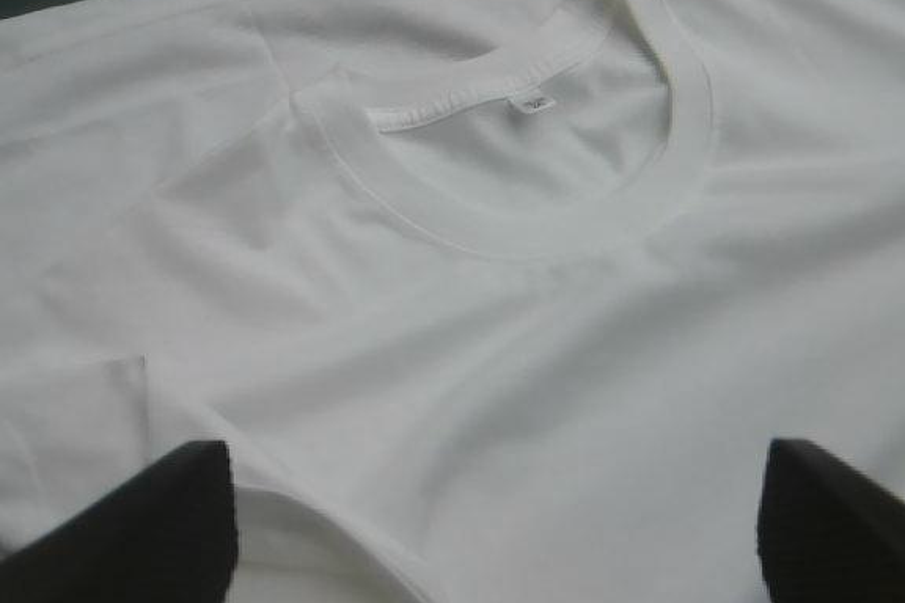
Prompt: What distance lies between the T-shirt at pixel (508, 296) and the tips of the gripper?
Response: That's about 193 millimeters.

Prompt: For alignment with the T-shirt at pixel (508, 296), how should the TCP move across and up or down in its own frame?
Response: You'd move 5 millimeters to the right and 41 millimeters down.

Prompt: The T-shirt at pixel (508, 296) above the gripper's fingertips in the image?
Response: Yes.

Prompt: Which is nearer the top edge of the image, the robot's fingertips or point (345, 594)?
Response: The robot's fingertips are nearer the top of the image than point (345, 594).

